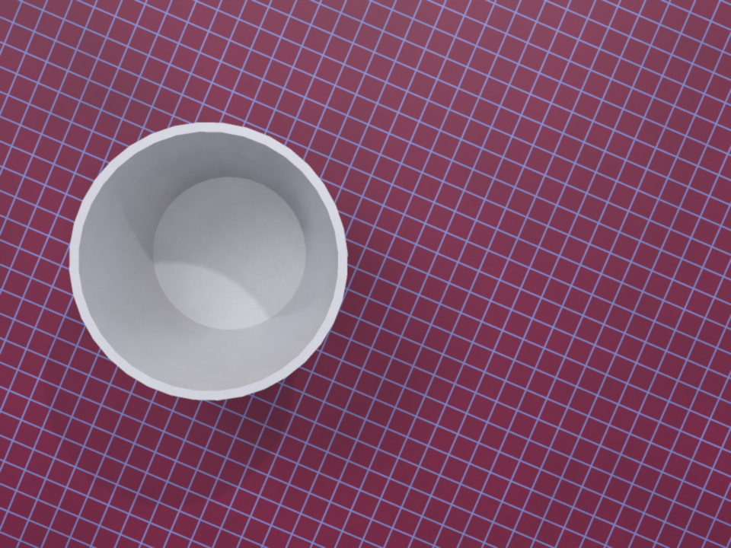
Input: Camera distance of the cup? Roughly is fine.
Output: Its depth is about 56 cm.
Input: Can you estimate how wide the cup actually is? Roughly is fine.
Output: Close to 9 cm.
